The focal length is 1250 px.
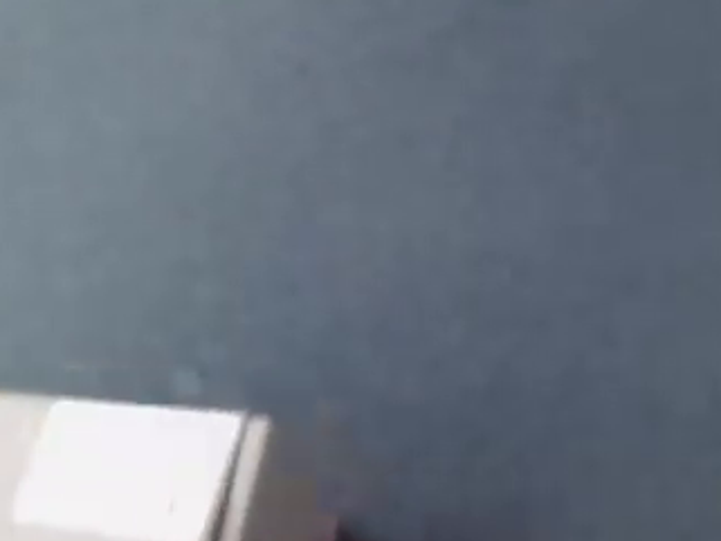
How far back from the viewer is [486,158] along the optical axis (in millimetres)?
530

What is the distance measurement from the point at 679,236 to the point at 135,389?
0.764 feet

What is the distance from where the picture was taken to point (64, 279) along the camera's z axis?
0.56 m

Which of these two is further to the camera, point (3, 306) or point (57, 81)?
point (57, 81)

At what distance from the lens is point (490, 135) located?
53.6cm

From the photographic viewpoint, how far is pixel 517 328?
48.2 centimetres

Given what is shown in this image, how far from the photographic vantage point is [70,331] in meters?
0.54

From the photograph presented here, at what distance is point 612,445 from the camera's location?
0.45 m

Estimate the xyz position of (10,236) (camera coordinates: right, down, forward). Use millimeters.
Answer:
(-170, -15, 581)

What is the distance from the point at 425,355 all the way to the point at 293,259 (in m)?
0.08

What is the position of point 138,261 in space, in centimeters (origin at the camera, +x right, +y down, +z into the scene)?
(-10.0, -0.4, 55.1)

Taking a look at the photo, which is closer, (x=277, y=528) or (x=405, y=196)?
(x=277, y=528)

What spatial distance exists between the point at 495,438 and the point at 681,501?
7.6 cm

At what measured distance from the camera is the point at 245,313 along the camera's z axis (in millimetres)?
520

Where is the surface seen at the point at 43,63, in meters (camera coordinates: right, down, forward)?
(-0.171, -0.110, 0.642)

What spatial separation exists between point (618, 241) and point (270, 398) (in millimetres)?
153

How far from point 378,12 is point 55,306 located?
0.688ft

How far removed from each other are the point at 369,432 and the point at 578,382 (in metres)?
0.08

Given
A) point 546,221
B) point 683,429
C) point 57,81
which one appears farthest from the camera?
point 57,81

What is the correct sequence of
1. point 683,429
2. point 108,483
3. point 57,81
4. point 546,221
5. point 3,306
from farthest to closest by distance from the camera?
point 57,81
point 3,306
point 546,221
point 683,429
point 108,483

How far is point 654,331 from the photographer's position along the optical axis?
0.47 metres

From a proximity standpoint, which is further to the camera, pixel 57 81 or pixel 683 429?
pixel 57 81

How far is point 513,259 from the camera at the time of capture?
1.638 feet
